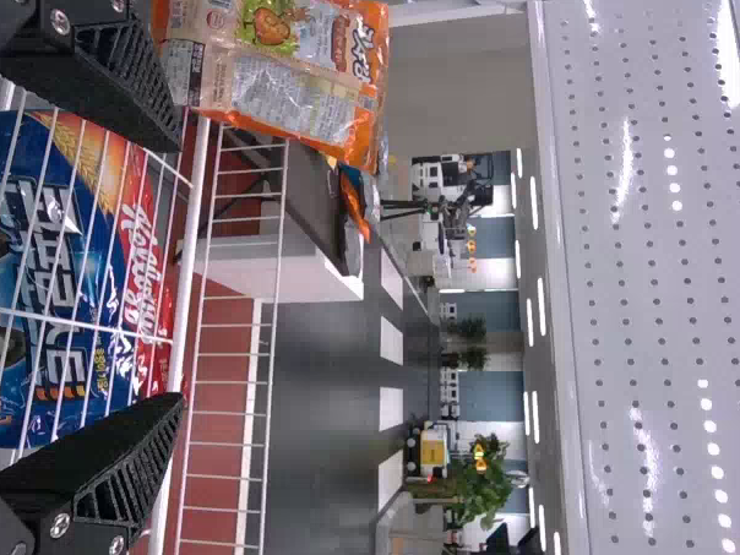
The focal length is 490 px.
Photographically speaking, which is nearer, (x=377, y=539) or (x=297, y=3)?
(x=297, y=3)

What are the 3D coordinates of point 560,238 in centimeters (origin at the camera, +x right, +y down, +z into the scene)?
(16.2, -3.3, 40.7)

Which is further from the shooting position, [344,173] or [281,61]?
[344,173]

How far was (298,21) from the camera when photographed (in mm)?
426

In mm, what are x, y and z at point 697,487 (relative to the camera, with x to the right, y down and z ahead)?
(236, 151, 344)

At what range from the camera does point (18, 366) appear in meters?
0.380

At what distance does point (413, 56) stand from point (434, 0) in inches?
59.47

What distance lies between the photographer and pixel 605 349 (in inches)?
15.01

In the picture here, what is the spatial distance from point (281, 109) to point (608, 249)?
30.8 centimetres

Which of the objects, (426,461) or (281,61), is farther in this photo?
(426,461)

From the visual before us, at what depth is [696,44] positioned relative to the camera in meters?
0.420

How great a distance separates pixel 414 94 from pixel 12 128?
75.09 inches

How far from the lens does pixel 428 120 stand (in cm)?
225.7

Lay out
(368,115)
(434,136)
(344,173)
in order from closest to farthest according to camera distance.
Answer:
1. (368,115)
2. (344,173)
3. (434,136)

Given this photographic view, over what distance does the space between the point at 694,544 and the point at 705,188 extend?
0.892 feet

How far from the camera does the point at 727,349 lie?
1.180ft

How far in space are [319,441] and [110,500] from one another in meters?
3.802

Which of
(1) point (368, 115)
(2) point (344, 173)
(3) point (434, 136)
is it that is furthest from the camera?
(3) point (434, 136)

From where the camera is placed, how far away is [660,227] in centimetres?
39.1

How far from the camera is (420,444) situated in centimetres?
714.2

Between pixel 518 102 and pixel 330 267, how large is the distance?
3.572 ft

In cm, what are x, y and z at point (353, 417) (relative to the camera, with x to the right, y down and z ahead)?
(-15.3, 130.7, 453.1)

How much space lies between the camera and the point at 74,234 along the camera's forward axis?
38.5 cm
